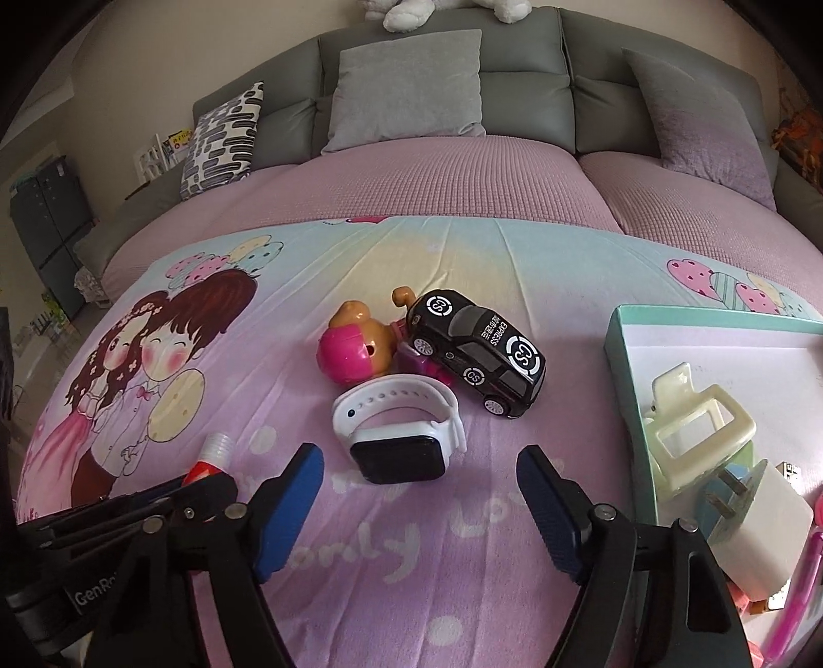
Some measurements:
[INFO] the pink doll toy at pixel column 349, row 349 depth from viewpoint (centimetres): 14.7
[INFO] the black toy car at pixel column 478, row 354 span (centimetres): 7.0
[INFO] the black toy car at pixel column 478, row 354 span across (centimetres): 3.3
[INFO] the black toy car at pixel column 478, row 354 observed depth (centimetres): 13.2
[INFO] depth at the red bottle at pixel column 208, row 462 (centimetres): 13.4
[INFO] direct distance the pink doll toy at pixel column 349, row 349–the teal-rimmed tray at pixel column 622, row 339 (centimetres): 13.1
